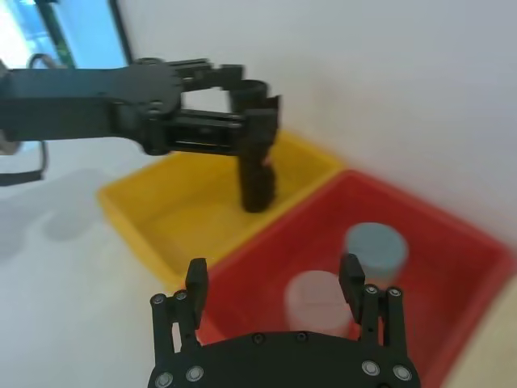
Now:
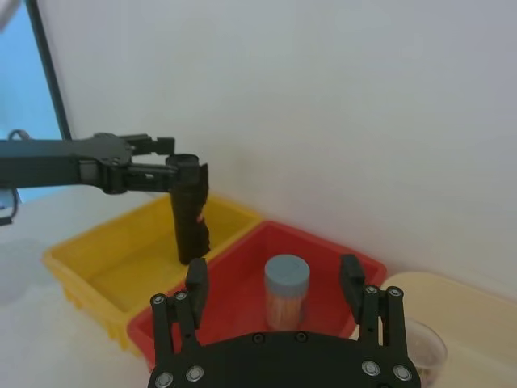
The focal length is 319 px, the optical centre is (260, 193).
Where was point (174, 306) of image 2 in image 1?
on the gripper
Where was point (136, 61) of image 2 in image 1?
out of view
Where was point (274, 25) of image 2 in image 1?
out of view
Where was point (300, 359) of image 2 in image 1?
on the gripper
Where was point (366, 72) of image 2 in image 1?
out of view
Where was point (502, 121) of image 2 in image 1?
out of view
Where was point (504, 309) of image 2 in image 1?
out of view
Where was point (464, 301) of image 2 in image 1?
out of view
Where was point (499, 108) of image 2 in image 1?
out of view
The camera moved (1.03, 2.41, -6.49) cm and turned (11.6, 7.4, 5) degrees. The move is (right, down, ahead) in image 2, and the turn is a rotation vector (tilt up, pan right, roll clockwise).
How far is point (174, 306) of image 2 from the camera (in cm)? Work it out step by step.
Same point in image 1: it moves with the camera, so can't triangulate
Depth ≈ 14.3 cm
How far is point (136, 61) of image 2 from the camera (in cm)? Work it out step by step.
Same point in image 1: out of view, so can't triangulate
Depth ≈ 55.8 cm
